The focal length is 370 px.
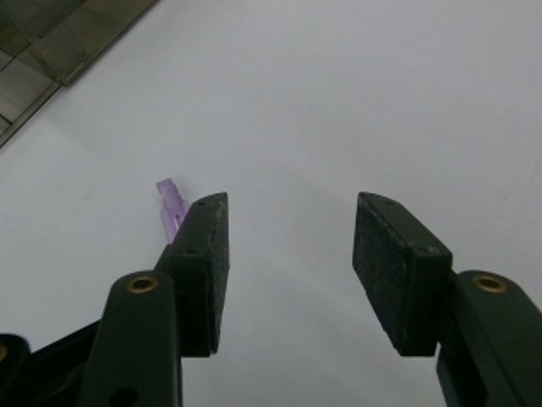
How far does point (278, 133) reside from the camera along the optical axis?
0.663ft

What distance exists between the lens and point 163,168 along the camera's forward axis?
0.198 m

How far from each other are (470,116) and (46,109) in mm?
246

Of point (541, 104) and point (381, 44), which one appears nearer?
point (541, 104)

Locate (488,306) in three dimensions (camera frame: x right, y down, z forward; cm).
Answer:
(3.7, 1.8, 6.3)

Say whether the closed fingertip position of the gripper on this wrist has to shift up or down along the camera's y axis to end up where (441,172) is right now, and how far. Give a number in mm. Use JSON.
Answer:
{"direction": "up", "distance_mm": 22}

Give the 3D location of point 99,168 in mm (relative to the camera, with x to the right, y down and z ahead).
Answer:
(-95, -19, 202)

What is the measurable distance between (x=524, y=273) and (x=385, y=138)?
0.089m

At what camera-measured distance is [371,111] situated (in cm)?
20.3

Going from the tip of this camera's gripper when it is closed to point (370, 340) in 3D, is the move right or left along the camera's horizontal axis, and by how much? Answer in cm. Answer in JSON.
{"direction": "right", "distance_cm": 3.5}

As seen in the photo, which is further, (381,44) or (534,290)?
(381,44)

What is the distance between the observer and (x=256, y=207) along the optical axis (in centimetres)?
18.5

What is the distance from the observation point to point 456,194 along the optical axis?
0.590 ft

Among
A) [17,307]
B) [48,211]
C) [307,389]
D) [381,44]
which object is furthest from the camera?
[381,44]

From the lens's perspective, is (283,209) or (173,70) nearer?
(283,209)

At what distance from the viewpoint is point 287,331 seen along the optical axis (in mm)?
160

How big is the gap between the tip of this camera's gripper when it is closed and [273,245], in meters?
0.065

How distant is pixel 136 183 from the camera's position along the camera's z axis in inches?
7.71

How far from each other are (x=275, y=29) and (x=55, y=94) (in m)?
0.145

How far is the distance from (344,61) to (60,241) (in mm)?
187

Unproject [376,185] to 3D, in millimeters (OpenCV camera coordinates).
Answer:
(53, -9, 185)

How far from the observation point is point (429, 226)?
17.4cm

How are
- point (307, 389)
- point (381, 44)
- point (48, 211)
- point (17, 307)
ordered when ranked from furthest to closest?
point (381, 44) → point (48, 211) → point (17, 307) → point (307, 389)

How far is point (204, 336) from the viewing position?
73mm

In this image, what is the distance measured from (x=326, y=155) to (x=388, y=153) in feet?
0.105

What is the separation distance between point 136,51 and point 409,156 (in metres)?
0.181

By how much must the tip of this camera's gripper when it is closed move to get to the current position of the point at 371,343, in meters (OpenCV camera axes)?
(0.036, 0.052, 0.043)
